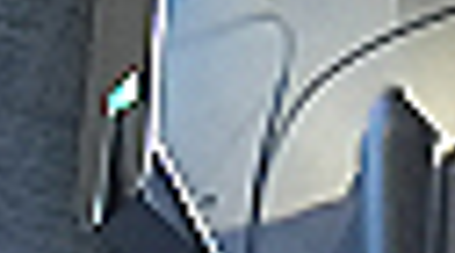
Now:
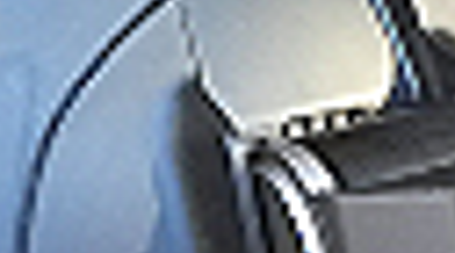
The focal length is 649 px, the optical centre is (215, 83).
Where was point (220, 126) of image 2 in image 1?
[420, 129]
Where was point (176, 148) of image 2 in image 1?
[378, 135]
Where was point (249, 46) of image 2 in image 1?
[431, 80]
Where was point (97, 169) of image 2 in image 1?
[324, 134]
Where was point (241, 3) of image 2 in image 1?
[431, 46]
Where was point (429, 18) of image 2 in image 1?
out of view
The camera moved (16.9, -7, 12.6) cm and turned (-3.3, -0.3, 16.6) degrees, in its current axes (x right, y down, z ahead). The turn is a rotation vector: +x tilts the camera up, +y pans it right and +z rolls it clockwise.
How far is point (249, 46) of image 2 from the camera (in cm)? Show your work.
Same point in image 1: (431, 80)
Lens distortion: small
With the camera's turn undone = (431, 80) rotated by (3.3, 0.3, -16.6) degrees = (420, -19)
Shift in x = 420 − 249 = 171 px
Pixels from centre = 420 − 215 = 205 px
Depth = (focal length × move right − pixels from centre × move ahead) / shift = (649 × 16.9 − 205 × 12.6) / 171 = (10968.1 − 2583) / 171 = 8385.1 / 171 = 49.0 cm
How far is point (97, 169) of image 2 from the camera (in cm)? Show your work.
Same point in image 1: (324, 134)
Lens distortion: small
With the camera's turn undone = (324, 134) rotated by (3.3, 0.3, -16.6) degrees = (332, 63)
Shift in x = 332 − 97 = 235 px
Pixels from centre = 332 − 215 = 117 px
Depth = (focal length × move right − pixels from centre × move ahead) / shift = (649 × 16.9 − 117 × 12.6) / 235 = (10968.1 − 1474.2) / 235 = 9493.9 / 235 = 40.4 cm
